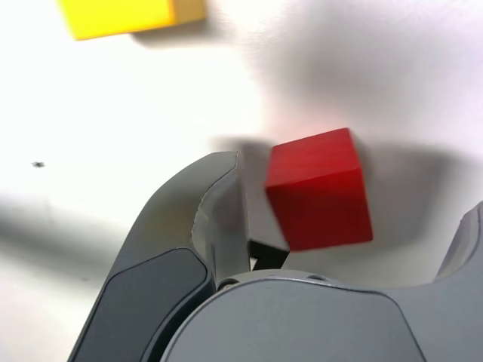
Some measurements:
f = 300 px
width of the red cube @ (314, 184) (m)? A rough figure will do. -> 0.04m
How far does the red cube @ (314, 184) extend at its longest (m)? A rough figure will do. -> 0.05m
